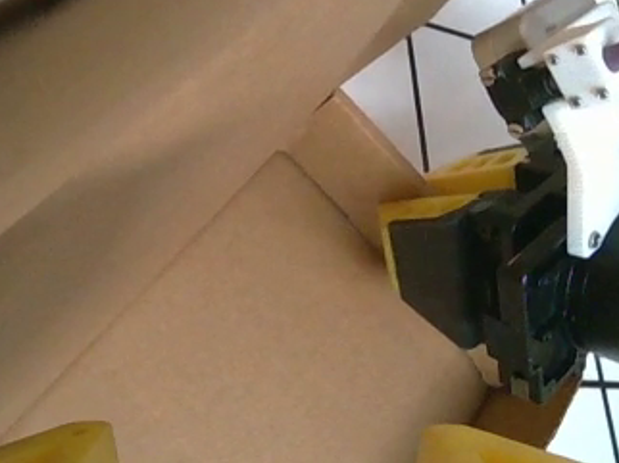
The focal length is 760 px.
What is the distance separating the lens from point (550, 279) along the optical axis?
9.92 inches

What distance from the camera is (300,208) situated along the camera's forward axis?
344 mm

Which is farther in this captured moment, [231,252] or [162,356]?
[231,252]

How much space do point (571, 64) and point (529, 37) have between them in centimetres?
1.5

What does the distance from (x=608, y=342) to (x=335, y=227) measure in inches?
5.10

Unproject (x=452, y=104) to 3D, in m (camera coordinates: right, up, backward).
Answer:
(0.079, 0.071, -0.425)

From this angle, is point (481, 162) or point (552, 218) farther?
point (481, 162)

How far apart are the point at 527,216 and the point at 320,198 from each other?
11.0cm

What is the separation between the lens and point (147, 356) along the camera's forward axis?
0.290 metres

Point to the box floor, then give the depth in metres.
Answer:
(260, 373), 0.313 metres

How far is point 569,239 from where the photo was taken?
0.253 meters

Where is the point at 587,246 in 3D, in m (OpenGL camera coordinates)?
(0.089, -0.005, -0.252)

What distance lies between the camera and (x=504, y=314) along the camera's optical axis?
0.256 m

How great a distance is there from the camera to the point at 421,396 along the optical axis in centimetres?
34.8

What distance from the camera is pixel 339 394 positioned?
328mm

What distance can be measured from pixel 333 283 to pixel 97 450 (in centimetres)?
26.2

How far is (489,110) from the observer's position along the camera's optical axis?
438mm

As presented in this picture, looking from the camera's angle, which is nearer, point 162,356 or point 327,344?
point 162,356
